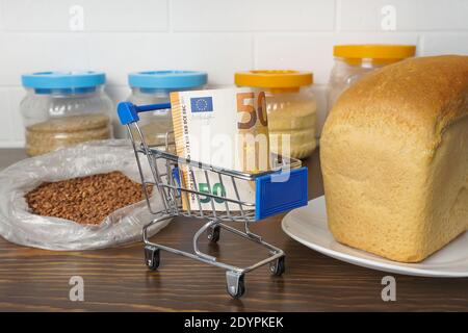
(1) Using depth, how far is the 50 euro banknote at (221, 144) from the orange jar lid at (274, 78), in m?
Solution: As the crow flies, the 50 euro banknote at (221, 144) to the orange jar lid at (274, 78) is 0.241 m.
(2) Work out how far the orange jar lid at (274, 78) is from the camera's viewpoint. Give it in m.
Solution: The orange jar lid at (274, 78) is at a depth of 0.819 m.
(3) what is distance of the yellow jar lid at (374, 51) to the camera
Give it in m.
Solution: The scene depth at the yellow jar lid at (374, 51) is 0.839 m.
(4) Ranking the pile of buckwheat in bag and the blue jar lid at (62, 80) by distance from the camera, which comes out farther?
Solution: Between the pile of buckwheat in bag and the blue jar lid at (62, 80), the greater distance from the camera belongs to the blue jar lid.
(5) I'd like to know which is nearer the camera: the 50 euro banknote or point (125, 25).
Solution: Between point (125, 25) and the 50 euro banknote, the nearer to the camera turns out to be the 50 euro banknote.
